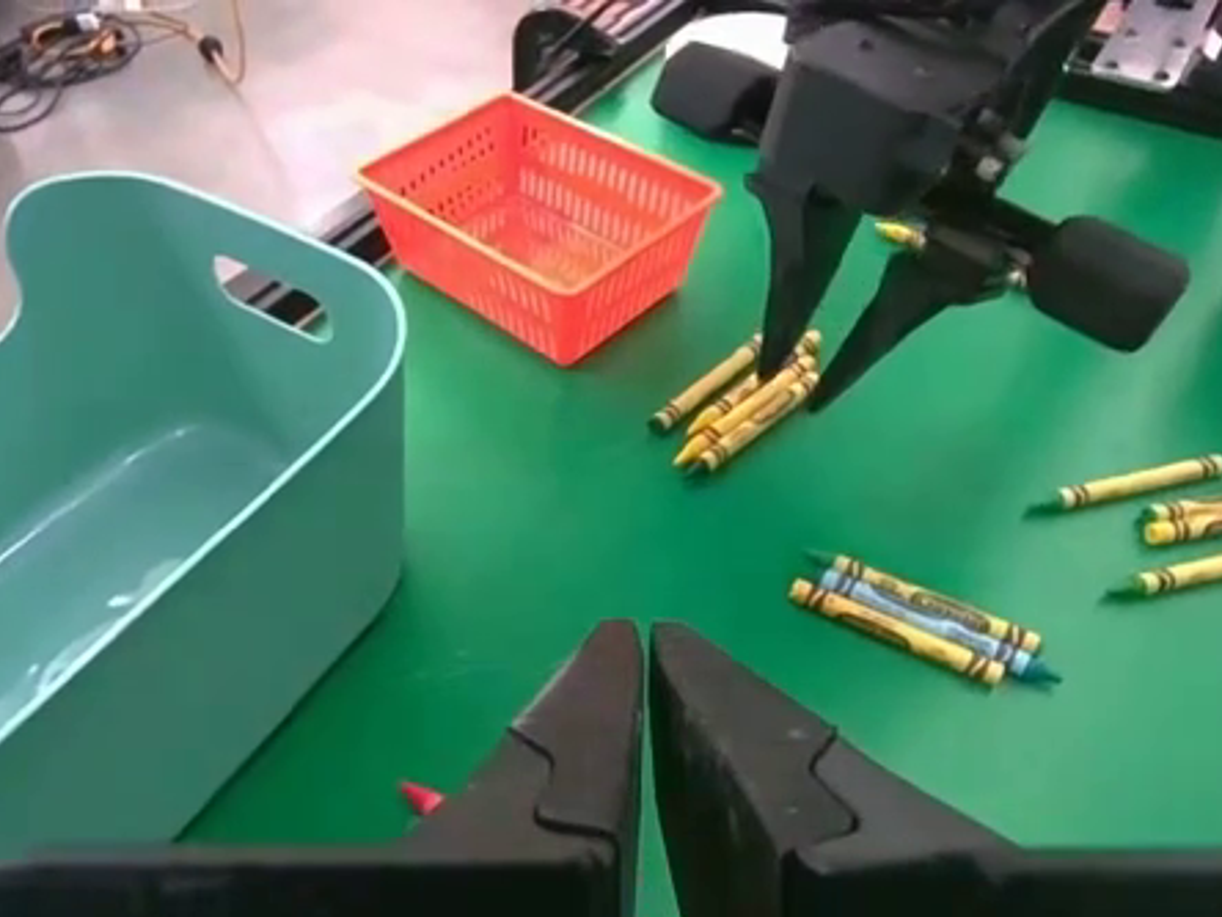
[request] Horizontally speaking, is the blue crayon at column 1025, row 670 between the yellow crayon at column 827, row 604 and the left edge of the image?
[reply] no
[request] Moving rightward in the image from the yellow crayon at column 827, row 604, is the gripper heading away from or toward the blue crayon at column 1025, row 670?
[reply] toward
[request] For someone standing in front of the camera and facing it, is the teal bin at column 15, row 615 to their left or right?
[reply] right
